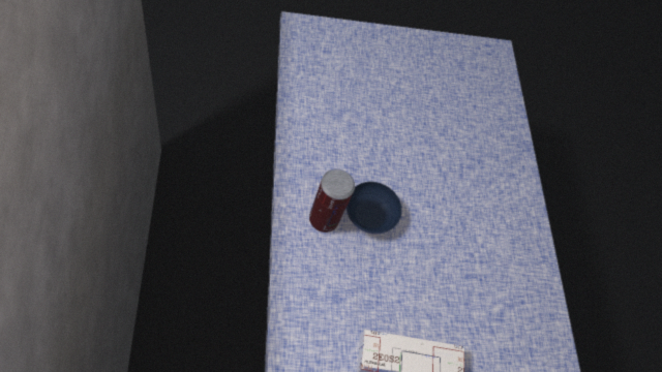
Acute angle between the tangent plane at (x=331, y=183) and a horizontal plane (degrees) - 1°
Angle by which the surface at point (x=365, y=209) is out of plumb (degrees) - 90°
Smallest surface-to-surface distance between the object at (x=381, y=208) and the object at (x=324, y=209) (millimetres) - 7 mm
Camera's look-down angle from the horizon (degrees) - 60°
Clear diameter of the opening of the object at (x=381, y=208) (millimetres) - 96 mm
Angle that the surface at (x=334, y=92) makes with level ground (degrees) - 0°
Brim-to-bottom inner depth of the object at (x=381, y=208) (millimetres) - 32 mm
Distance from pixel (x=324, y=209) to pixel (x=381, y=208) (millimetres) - 148 mm
